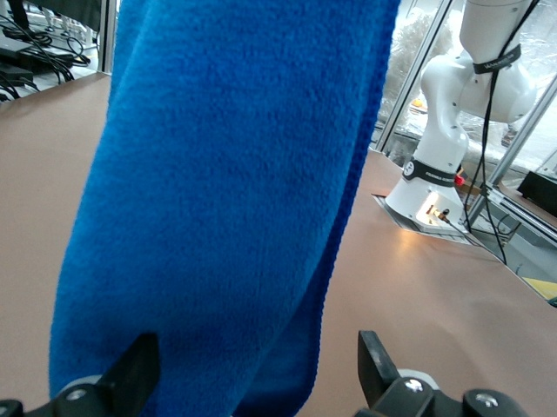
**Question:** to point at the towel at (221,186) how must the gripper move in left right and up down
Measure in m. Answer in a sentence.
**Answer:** Centering the claw on the towel means moving it 0.012 m left and 0.075 m up.

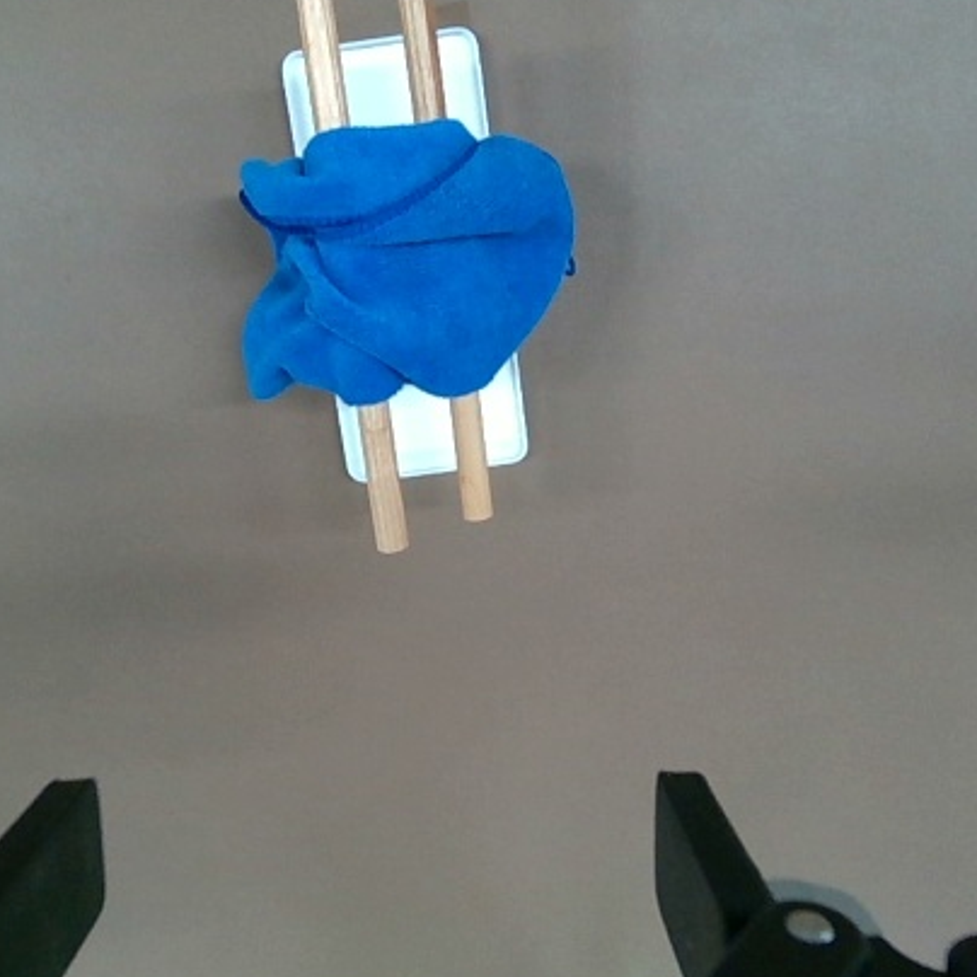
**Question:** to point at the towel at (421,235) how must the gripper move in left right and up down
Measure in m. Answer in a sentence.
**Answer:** Centering the claw on the towel means moving it 0.001 m right and 0.126 m up.

